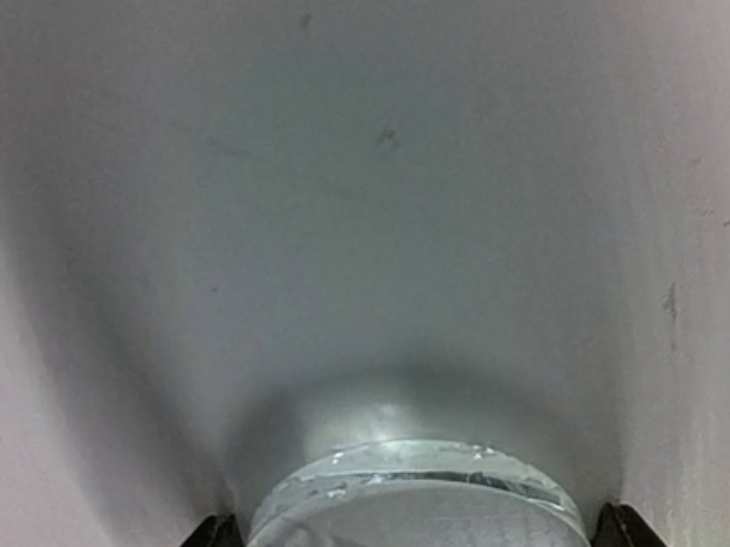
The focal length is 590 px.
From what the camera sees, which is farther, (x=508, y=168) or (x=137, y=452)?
(x=137, y=452)

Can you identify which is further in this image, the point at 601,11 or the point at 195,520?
the point at 195,520

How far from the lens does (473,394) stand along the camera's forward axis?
0.084 metres

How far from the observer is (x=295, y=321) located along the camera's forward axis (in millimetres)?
82

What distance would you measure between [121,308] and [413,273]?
0.043 meters

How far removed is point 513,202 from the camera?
0.074 m

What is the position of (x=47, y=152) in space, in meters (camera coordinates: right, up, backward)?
(-0.046, 0.017, -0.076)

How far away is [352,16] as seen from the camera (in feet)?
0.222

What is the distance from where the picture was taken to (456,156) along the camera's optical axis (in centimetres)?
7.3

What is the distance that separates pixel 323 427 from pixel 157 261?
0.113ft

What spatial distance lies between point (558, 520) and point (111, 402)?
0.073 metres

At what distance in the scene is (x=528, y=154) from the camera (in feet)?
0.235

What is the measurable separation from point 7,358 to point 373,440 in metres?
0.063

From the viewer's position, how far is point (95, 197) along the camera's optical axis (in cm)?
7.8

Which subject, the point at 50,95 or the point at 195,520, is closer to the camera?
the point at 50,95

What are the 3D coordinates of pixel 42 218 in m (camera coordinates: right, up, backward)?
(-0.048, 0.008, -0.080)

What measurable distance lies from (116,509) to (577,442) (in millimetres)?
82

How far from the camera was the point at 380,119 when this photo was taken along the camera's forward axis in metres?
0.072

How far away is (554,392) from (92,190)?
73 mm

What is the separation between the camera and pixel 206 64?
71 mm

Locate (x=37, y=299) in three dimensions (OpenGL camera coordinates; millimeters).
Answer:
(-52, -5, -84)
